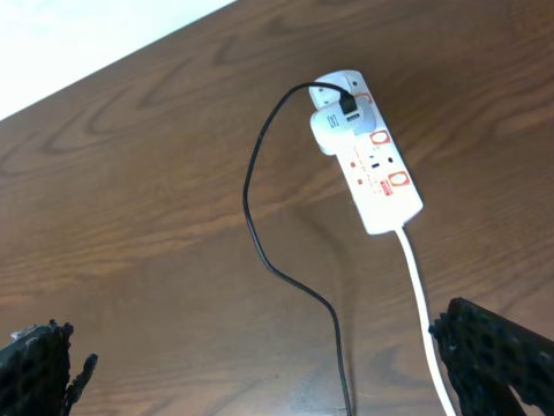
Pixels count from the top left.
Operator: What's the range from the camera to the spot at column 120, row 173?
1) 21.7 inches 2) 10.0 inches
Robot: 1
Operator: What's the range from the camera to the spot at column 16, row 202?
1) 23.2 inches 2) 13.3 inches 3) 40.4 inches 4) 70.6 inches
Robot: 1
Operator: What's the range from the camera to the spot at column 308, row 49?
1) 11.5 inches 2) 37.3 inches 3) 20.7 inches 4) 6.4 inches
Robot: 3
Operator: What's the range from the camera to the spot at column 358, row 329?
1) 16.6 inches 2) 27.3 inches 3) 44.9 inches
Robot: 1
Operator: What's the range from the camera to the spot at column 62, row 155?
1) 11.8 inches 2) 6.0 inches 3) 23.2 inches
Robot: 3
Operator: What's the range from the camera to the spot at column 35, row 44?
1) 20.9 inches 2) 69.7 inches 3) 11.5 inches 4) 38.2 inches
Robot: 1
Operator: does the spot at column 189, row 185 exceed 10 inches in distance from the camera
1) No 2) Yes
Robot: 2
